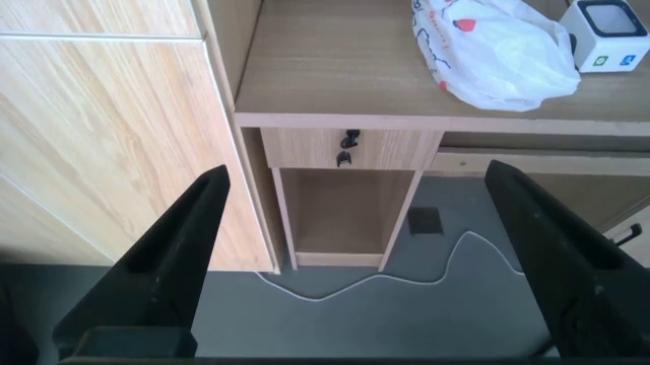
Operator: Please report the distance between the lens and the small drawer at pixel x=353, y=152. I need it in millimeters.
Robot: 558 millimeters
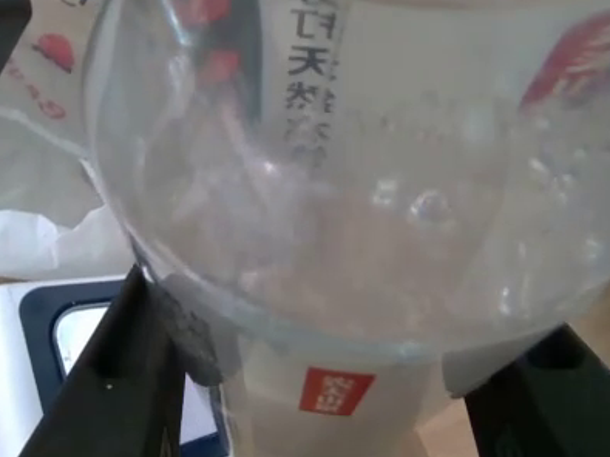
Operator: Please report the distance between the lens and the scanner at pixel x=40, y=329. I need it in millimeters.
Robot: 173 millimeters
